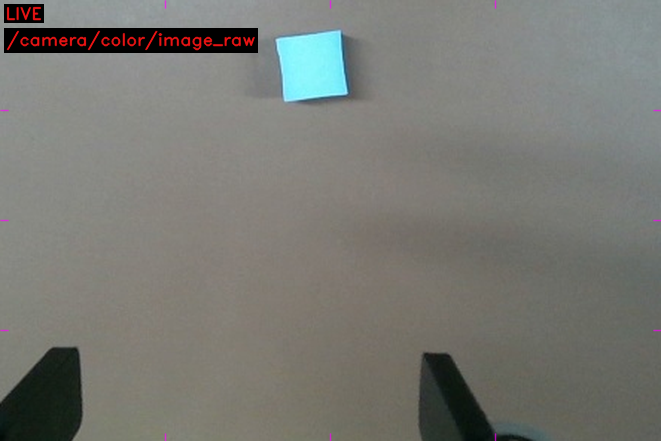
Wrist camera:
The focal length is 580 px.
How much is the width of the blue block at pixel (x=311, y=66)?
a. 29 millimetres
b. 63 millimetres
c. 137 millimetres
b
